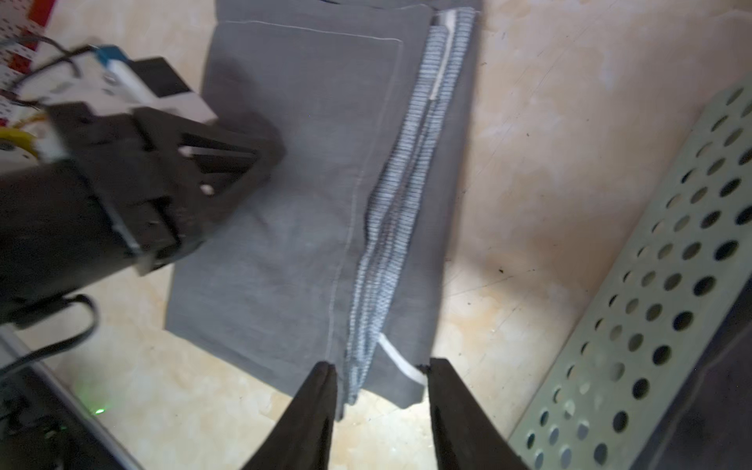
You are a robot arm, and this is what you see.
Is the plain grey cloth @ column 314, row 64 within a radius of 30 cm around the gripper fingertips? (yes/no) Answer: Yes
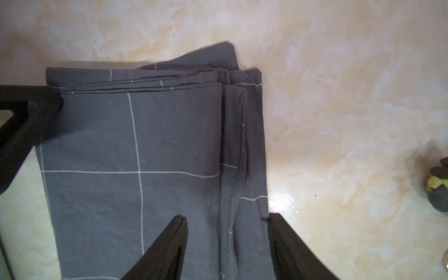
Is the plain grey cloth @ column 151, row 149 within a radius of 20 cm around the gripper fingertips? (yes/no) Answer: Yes
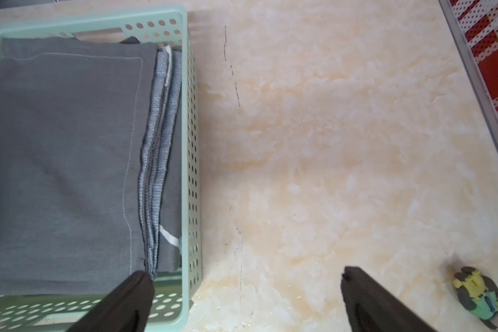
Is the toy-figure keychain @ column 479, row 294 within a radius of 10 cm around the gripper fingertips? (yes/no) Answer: No
